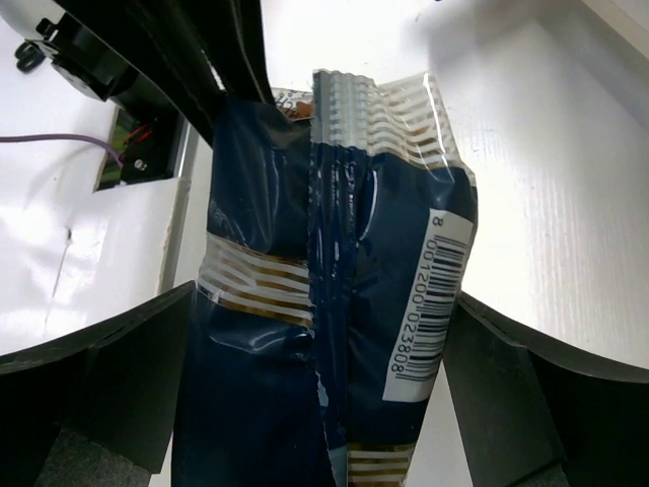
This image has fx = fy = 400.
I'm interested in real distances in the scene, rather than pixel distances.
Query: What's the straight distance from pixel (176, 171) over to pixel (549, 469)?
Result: About 43.8 cm
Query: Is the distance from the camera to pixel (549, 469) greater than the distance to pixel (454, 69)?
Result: No
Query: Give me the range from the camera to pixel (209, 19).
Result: About 8.3 cm
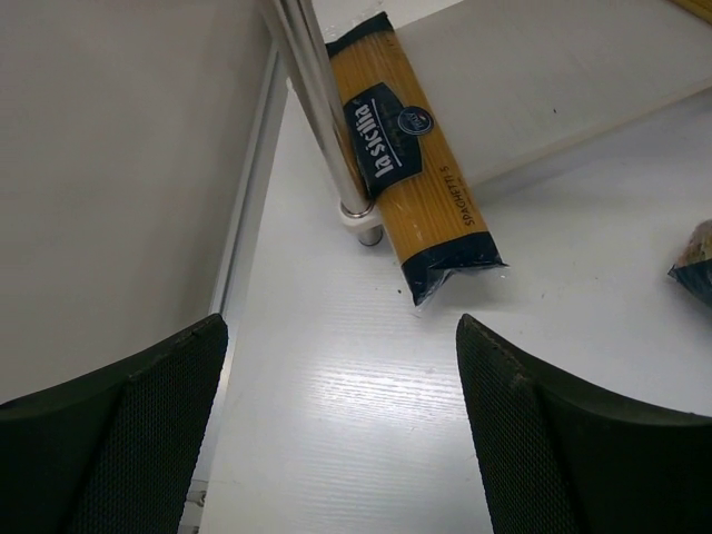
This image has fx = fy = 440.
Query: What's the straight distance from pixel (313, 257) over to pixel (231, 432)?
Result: About 18.4 cm
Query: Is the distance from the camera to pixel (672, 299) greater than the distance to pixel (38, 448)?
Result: Yes
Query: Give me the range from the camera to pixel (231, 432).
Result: About 40.2 cm
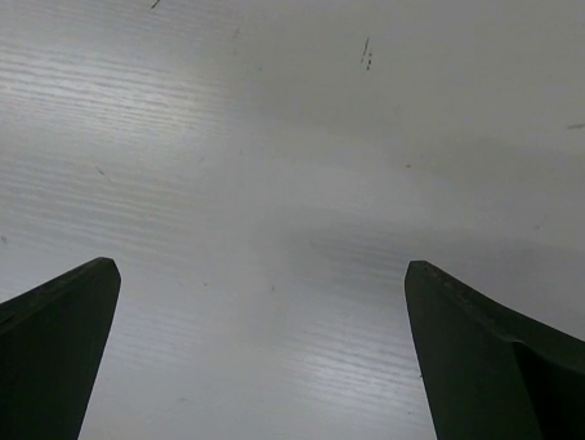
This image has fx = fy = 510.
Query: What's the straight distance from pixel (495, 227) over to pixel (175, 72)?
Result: About 19.4 cm
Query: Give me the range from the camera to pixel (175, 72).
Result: About 27.0 cm
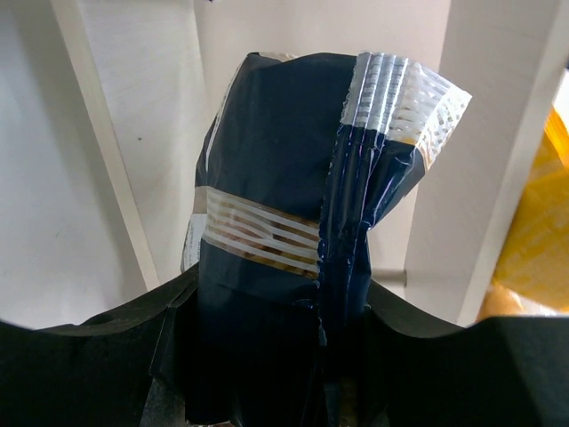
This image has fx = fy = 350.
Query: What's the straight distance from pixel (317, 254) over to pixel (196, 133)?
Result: About 34.5 cm
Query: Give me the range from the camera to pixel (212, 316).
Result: About 9.1 cm
